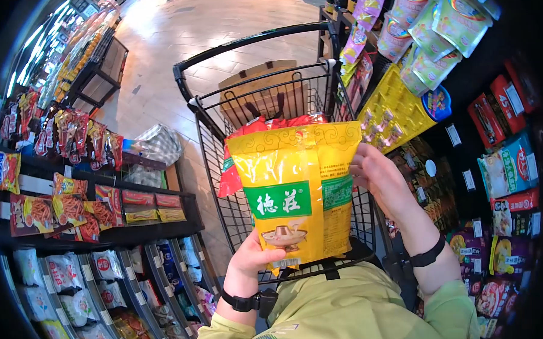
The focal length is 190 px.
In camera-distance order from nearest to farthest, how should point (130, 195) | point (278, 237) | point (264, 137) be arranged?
1. point (264, 137)
2. point (278, 237)
3. point (130, 195)

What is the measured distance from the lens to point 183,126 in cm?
168.3

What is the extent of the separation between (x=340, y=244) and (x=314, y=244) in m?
0.051

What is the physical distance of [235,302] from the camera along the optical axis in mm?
291

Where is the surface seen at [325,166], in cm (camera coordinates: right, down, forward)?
(6.7, -0.3, 22.7)

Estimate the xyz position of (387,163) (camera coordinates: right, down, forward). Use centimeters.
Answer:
(15.8, -1.0, 21.9)

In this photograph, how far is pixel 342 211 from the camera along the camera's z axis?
252mm

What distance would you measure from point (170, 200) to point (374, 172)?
1.223 metres

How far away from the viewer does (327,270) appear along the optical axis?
0.409m

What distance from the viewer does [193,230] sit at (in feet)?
4.309

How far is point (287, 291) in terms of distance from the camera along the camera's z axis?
1.319ft

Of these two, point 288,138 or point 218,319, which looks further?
point 218,319

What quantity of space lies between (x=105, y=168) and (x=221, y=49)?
822 mm

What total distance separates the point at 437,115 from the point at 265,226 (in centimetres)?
55.7

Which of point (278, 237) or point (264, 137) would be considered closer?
point (264, 137)

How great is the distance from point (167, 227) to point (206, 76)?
181.2 cm

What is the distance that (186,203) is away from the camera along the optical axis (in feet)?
4.582

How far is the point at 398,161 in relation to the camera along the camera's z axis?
902 mm

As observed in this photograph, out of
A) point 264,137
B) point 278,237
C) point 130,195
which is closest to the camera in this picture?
point 264,137

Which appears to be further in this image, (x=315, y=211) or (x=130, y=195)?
(x=130, y=195)

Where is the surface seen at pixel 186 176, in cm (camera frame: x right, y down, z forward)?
(-76.4, 5.9, 155.5)

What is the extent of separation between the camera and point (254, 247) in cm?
29.2

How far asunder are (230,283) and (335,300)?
20.8 cm
